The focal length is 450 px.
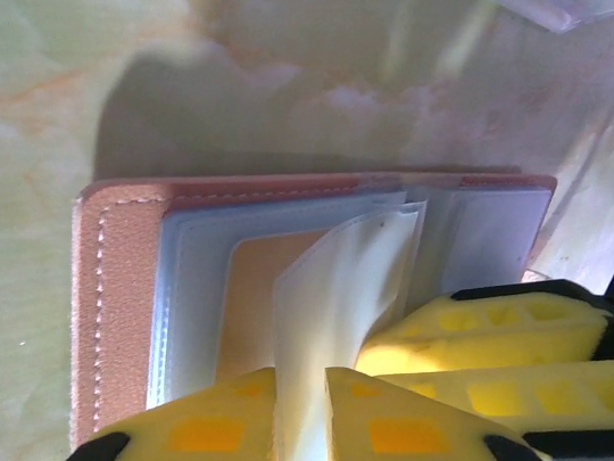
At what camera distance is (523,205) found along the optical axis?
15.1cm

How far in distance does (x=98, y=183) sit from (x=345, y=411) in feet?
0.174

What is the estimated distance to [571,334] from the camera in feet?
0.369

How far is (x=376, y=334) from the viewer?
0.404ft

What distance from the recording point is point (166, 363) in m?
0.085

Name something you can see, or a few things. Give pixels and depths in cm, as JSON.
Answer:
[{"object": "table", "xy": [36, 63], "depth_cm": 5.9}, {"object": "card holder", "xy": [118, 291], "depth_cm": 7.5}]

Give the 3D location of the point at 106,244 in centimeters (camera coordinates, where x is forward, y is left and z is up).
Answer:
(7.1, 3.2, -0.2)

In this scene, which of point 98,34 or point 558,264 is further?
point 558,264

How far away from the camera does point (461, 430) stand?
0.066 metres

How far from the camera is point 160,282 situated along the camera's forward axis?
78mm

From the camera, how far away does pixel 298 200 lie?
9.1cm

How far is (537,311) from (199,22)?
4.37 inches

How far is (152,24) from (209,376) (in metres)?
0.067

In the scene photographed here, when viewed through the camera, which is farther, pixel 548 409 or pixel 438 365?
pixel 438 365

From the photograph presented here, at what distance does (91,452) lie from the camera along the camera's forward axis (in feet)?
0.198

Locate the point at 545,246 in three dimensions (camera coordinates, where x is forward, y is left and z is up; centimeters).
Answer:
(20.1, -10.7, -0.7)

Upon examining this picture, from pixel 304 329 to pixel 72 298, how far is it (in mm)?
47

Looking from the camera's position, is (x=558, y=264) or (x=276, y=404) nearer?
(x=276, y=404)
